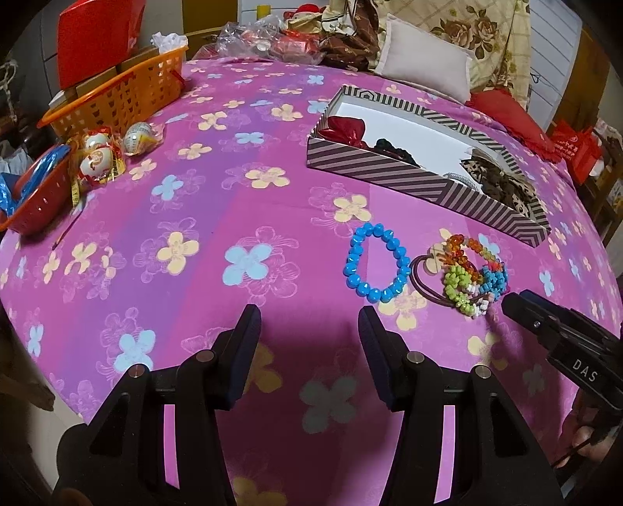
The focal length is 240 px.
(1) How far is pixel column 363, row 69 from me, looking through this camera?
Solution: Approximately 0.70 meters.
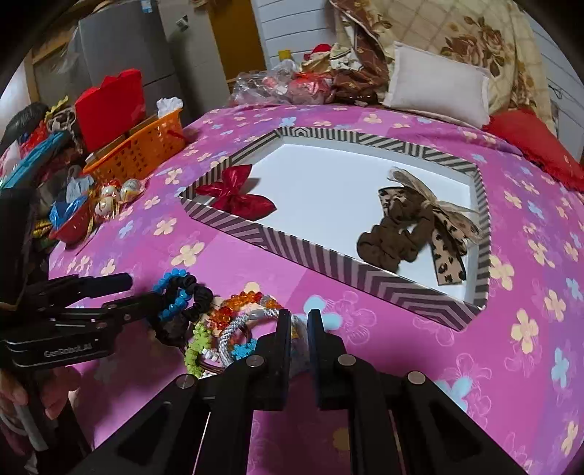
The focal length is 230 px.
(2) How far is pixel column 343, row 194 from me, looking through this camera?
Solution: Approximately 0.25 meters.
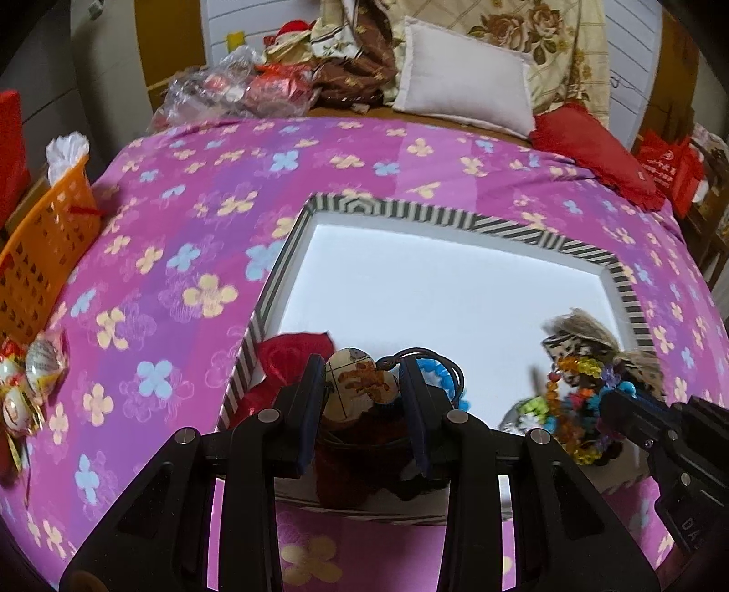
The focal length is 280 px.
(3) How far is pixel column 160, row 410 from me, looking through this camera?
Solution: Approximately 0.15 meters.
